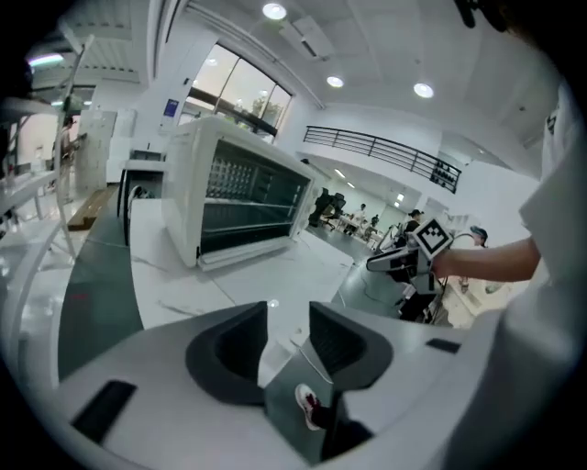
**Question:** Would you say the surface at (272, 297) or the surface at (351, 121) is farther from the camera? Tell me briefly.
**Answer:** The surface at (351, 121).

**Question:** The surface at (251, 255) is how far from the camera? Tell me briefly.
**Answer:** About 32.8 cm from the camera.

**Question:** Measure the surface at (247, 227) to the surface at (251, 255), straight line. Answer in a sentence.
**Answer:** My estimate is 8.2 cm.

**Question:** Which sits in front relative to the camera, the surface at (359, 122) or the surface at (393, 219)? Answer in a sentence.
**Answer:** Pretty sure it's the surface at (359, 122).

